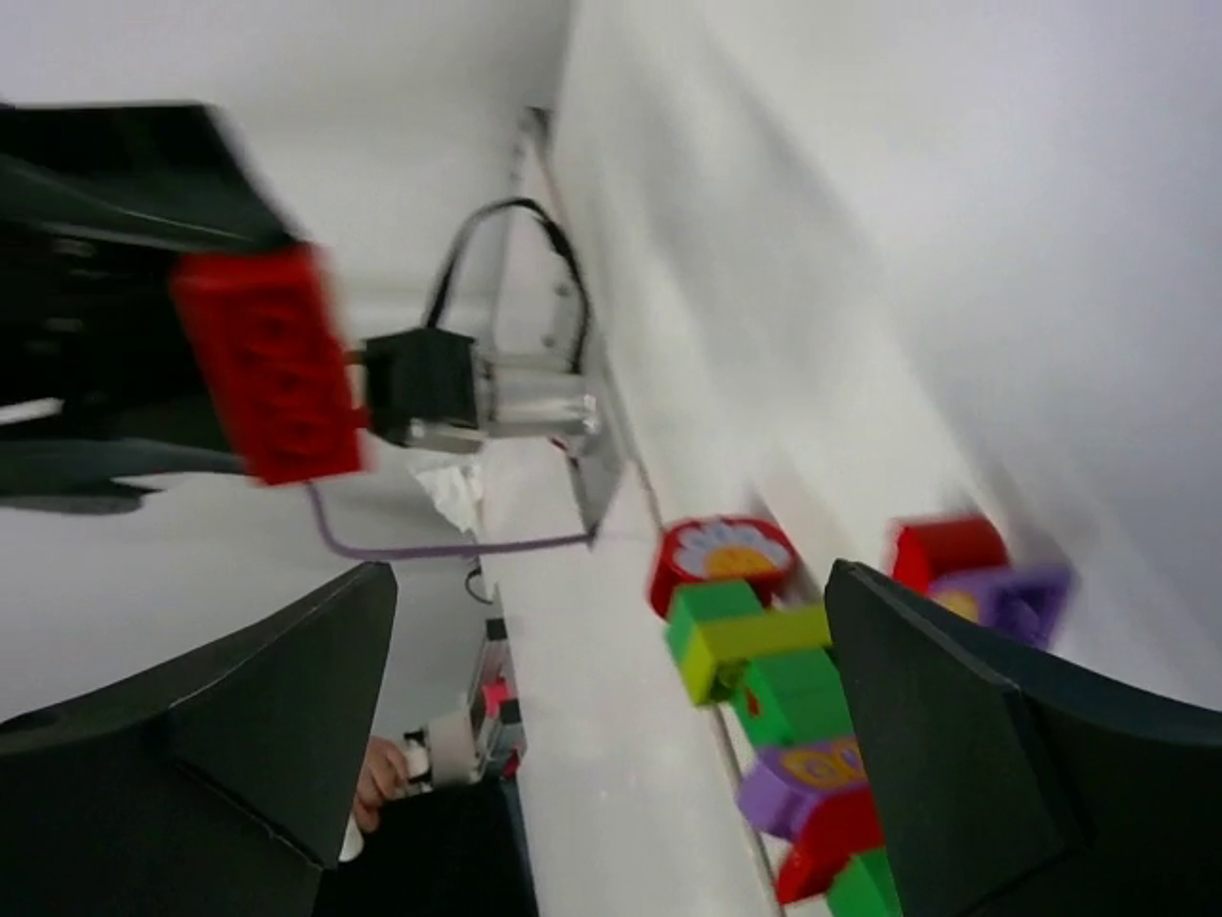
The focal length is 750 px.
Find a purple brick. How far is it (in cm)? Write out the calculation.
Position in the image: (1020, 602)
Edge pixels: (966, 571), (1062, 612)
Apparent size = sqrt((1062 - 966)^2 + (612 - 571)^2) = 104 px
True size: about 2.8 cm
Distance from the camera = focal length * true size / apparent size = 750 * 2.8 / 104 = 20.2 cm
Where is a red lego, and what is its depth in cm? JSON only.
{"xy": [252, 310], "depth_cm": 18.5}
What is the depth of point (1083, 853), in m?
0.07
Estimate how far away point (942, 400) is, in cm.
24.9
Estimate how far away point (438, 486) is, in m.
1.08
